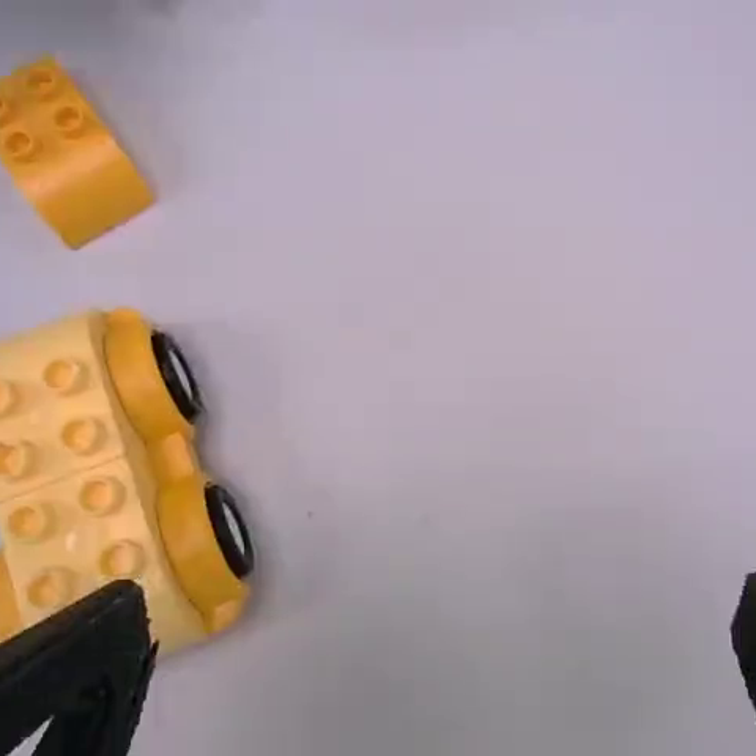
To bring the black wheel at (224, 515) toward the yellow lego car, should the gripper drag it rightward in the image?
No.

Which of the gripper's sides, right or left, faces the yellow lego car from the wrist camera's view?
Left.

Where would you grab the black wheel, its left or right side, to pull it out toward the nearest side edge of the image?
Left.

